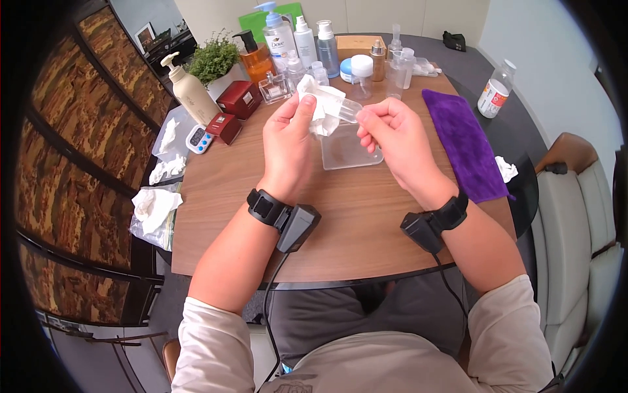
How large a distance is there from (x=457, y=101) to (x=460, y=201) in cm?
34.9

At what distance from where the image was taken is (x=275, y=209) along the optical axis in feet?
0.833

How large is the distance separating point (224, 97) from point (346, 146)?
12.96 inches

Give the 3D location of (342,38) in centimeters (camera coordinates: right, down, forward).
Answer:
(6.8, -52.2, 51.6)

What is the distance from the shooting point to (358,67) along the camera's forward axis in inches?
13.99

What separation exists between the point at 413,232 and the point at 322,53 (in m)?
0.450

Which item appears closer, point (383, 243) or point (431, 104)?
point (383, 243)

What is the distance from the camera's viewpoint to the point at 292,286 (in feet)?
1.234

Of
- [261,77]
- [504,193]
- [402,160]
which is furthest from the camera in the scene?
[261,77]

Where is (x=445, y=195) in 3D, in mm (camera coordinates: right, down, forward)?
(155, -2, 221)

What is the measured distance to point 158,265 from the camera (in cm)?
97.7

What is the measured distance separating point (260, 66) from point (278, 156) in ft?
1.069

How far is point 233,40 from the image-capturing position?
0.379 metres

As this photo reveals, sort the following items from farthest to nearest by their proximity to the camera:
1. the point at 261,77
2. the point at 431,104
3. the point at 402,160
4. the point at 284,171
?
1. the point at 261,77
2. the point at 431,104
3. the point at 284,171
4. the point at 402,160

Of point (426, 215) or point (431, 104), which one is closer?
point (426, 215)

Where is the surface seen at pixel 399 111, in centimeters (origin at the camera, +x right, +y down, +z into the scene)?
(10.1, -11.2, 23.4)

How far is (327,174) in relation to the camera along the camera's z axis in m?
0.360

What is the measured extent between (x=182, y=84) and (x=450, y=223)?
0.556 meters

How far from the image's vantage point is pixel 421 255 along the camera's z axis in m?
0.293

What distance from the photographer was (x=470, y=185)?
307 millimetres

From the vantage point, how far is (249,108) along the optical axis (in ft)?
1.448

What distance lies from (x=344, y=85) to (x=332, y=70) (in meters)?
0.058

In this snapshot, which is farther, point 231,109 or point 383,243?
point 231,109
